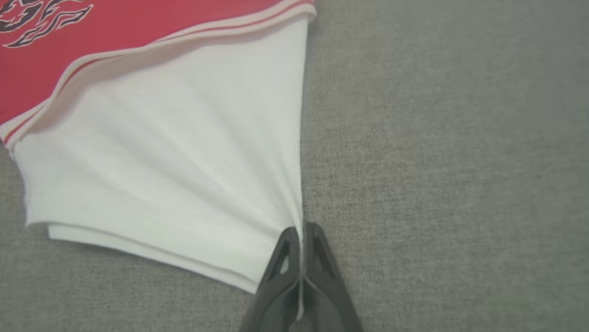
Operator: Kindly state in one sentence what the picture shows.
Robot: The picture shows a dark gripper pinching the edge of a red and white cloth item on a grey surface.
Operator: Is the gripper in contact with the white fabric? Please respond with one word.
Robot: Yes
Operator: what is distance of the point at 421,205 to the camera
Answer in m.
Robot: 0.097
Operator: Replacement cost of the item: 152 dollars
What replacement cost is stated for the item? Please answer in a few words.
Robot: 152 dollars
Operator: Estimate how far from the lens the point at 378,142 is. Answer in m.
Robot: 0.110
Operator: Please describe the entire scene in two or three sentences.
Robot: A red and white piece of fabric, apparently a garment, lies on a grey textured surface. Dark gripper jaws at the bottom of the view are pinching the edge of the white section, drawing it into creases. The right side of the surface is empty.
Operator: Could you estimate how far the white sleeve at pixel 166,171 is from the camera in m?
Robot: 0.119
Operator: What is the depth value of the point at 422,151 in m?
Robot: 0.105
